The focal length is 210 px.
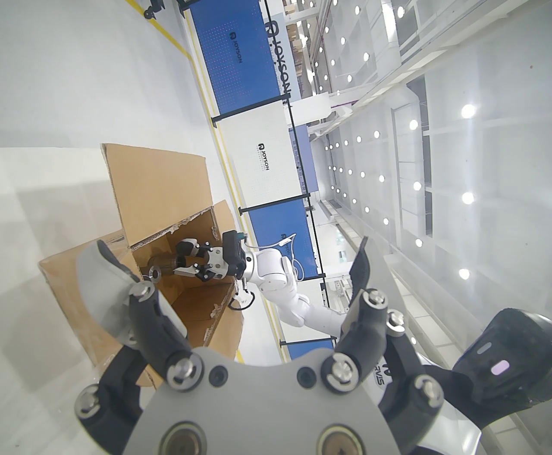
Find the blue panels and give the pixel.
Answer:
[233, 64]

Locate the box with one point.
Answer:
[160, 185]

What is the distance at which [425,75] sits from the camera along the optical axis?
4277mm

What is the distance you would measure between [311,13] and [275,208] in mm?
5770

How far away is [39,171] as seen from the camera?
0.287m

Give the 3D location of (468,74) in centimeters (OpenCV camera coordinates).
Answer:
(384.2, -293.9, 343.8)

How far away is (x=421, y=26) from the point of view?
3679 millimetres

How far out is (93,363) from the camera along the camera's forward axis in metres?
0.311

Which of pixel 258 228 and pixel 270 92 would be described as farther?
pixel 258 228

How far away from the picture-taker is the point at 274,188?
310.2cm

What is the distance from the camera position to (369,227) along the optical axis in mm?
7269

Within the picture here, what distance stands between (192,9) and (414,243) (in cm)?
694.5

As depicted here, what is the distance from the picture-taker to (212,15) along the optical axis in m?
2.576

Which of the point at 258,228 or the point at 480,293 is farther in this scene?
the point at 480,293

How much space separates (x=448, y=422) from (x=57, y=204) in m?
0.810

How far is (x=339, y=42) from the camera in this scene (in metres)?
6.093

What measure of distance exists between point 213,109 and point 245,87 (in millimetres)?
543

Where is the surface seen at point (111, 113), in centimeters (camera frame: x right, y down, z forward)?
(-93.1, -71.5, 119.9)

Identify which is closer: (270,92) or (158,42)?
(158,42)

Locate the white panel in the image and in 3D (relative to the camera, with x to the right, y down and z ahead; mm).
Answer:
(255, 129), at (-124, -1444, 2917)
